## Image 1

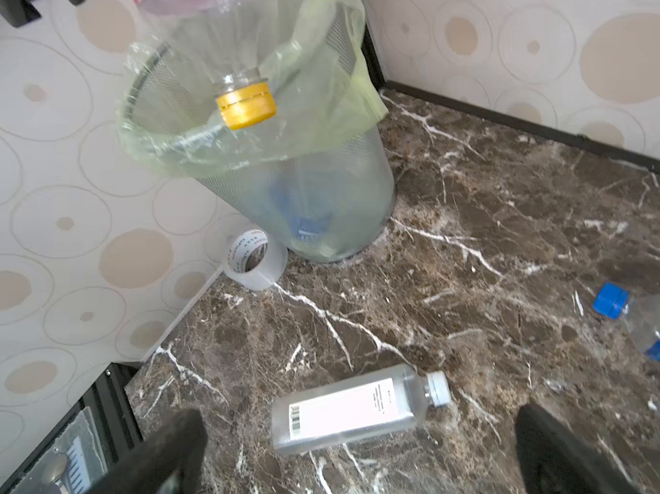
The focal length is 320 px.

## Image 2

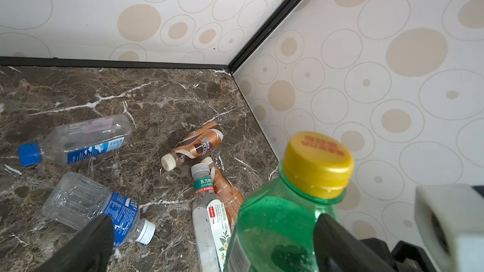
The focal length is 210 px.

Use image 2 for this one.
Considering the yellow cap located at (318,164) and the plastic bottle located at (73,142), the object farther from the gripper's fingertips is the plastic bottle.
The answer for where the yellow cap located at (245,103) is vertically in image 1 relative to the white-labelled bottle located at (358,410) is up.
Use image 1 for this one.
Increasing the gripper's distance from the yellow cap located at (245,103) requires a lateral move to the right.
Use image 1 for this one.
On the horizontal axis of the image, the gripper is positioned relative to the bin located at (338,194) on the right.
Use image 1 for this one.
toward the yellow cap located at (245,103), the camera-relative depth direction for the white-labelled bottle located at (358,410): closer
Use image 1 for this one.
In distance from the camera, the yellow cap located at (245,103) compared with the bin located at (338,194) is closer.
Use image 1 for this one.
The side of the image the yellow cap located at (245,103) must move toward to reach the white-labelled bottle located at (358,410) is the right.
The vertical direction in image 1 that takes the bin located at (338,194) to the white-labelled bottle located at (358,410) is down.
